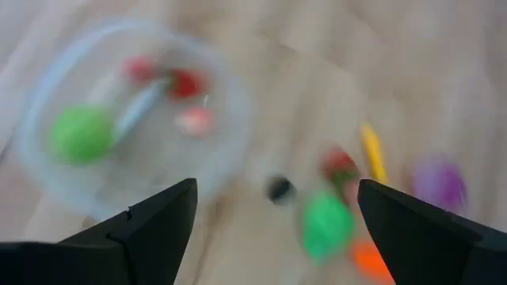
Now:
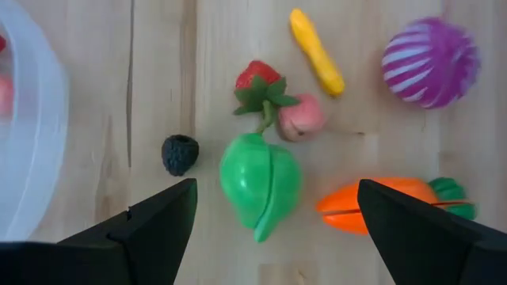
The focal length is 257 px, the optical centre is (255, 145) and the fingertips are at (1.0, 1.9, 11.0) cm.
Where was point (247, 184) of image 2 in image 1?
[326, 224]
